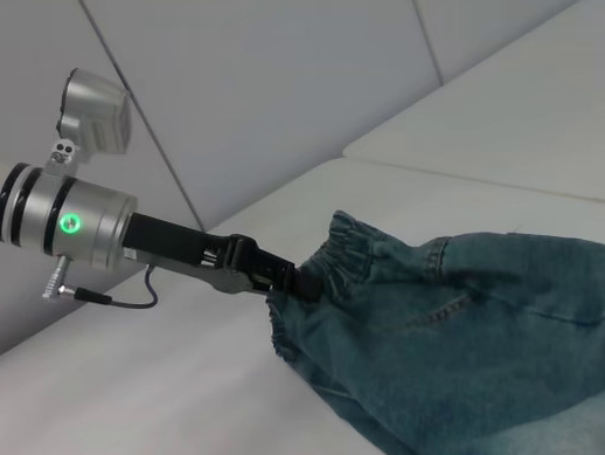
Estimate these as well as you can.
Identify the one closer to the camera: pixel (178, 118) or pixel (162, 420).
Pixel (162, 420) is closer to the camera.
Identify the one closer to the camera: the gathered waistband located at (332, 249) or pixel (423, 16).
The gathered waistband located at (332, 249) is closer to the camera.
Identify the one closer to the camera: pixel (218, 166) or pixel (568, 142).
Pixel (568, 142) is closer to the camera.
